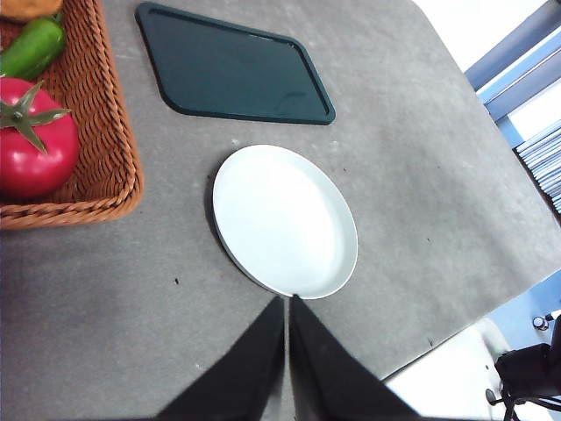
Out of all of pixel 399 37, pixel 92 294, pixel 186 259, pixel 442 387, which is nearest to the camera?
pixel 92 294

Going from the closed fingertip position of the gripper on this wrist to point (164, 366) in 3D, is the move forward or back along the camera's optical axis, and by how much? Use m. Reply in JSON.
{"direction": "forward", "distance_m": 0.187}

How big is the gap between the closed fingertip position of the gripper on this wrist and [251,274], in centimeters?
26.0

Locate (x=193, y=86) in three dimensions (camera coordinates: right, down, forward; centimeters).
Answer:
(-11.0, -14.6, 46.8)

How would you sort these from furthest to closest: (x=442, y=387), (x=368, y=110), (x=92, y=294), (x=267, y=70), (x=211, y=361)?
(x=368, y=110) > (x=267, y=70) > (x=442, y=387) > (x=211, y=361) > (x=92, y=294)

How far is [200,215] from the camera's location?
393mm

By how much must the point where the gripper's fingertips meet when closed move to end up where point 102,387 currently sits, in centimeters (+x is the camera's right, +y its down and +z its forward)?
(-13.1, 9.4, 15.8)

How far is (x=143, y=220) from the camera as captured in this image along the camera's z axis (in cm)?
35.8

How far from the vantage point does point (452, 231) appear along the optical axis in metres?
0.645

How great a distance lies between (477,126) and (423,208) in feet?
1.380

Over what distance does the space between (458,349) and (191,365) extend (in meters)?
0.356

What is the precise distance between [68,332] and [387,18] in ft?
3.051

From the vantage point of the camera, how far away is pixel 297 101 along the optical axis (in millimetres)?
574

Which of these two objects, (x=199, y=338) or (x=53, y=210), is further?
(x=199, y=338)

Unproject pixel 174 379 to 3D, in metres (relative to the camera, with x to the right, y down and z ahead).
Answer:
(-0.087, 0.130, 0.310)

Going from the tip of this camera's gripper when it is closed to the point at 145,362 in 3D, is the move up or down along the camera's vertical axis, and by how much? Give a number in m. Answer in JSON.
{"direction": "down", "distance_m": 0.086}

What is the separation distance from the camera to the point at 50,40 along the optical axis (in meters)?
0.344

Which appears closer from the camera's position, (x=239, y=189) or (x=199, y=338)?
(x=199, y=338)

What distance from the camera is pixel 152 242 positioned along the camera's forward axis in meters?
0.352

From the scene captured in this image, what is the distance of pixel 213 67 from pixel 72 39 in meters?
0.176

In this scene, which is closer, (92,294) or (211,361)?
(92,294)

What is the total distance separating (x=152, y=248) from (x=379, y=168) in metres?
0.384

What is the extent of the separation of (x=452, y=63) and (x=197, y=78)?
2.672 ft

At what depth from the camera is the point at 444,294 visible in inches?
21.78

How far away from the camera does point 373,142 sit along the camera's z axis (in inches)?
25.33

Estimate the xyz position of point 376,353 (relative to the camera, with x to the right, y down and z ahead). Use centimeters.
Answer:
(9.7, 15.5, 43.6)

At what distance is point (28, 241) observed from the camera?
0.299 metres
